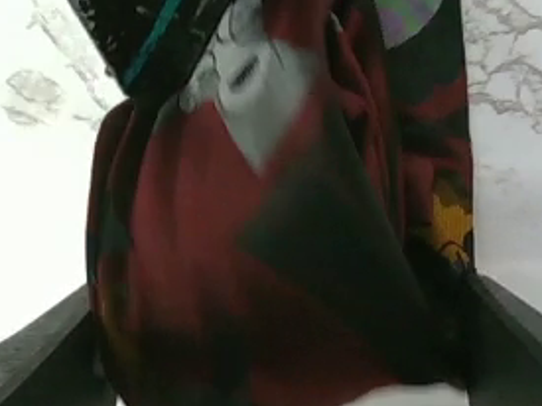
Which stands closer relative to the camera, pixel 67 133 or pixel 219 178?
pixel 219 178

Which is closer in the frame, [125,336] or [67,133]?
[125,336]

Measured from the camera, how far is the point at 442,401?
18.3 centimetres

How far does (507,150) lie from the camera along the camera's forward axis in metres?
0.173

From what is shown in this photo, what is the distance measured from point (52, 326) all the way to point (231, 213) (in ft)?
0.105

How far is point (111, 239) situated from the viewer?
5.28 inches

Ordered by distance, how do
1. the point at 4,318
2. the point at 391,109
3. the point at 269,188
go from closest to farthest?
1. the point at 269,188
2. the point at 391,109
3. the point at 4,318

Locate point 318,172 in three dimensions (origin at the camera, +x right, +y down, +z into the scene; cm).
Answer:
(0.7, -0.5, 11.9)

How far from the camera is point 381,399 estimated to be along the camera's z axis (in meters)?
0.183

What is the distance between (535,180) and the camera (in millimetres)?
174

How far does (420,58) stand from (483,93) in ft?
0.055

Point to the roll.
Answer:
(251, 288)

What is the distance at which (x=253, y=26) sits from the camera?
12.8 centimetres

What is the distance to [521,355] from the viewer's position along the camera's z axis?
11.0 cm

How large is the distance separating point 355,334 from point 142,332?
36 millimetres

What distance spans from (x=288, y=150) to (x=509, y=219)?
7.7cm

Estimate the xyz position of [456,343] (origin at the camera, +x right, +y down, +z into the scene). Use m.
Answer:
(0.036, 0.028, 0.150)

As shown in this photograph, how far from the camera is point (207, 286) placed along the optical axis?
126 mm
